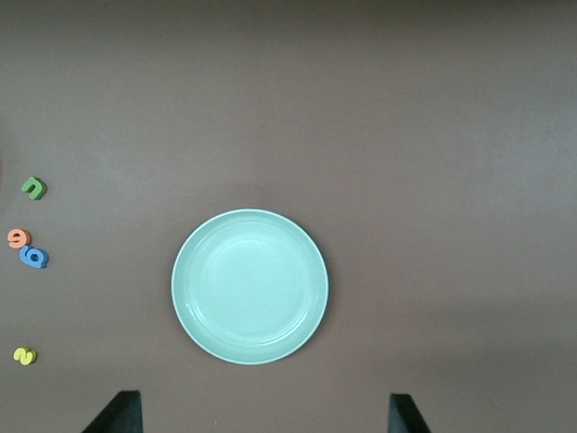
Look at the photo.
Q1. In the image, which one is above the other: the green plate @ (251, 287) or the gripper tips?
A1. In the image, the green plate @ (251, 287) is above the gripper tips.

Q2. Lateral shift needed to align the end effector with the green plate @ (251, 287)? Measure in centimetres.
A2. To be in line with the green plate @ (251, 287), the fingertips should slide 5 cm to the left.

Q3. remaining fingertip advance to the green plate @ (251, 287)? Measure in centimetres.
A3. The remaining forward travel before the fingers are even with the green plate @ (251, 287) is 39 cm.

